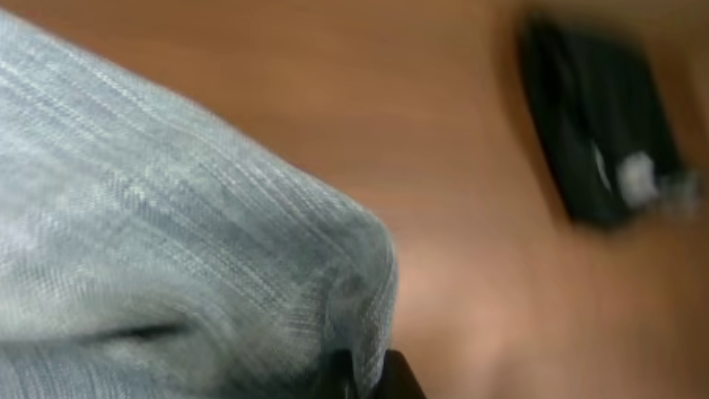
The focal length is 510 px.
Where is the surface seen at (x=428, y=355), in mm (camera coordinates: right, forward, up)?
(55, 379, -116)

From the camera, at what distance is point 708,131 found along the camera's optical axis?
2.676 feet

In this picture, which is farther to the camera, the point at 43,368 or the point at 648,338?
the point at 648,338

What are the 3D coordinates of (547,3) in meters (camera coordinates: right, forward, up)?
(0.244, 0.629, 0.246)

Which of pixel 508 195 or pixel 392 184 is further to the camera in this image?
pixel 508 195

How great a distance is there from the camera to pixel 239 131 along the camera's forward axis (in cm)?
34.7

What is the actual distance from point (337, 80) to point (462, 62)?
163mm

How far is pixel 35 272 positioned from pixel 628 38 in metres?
0.690

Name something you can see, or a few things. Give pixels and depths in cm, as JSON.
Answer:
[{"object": "denim", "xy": [104, 239], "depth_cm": 18.6}]

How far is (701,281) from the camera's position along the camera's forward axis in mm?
654

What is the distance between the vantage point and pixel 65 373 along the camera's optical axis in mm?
177

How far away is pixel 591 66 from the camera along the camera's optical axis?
539 millimetres

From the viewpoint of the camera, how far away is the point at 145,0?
33.6 centimetres

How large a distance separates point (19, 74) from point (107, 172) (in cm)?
4.6

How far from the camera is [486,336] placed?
0.417 meters

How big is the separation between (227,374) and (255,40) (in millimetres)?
256

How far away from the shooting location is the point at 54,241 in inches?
7.10

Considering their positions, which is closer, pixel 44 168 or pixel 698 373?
pixel 44 168
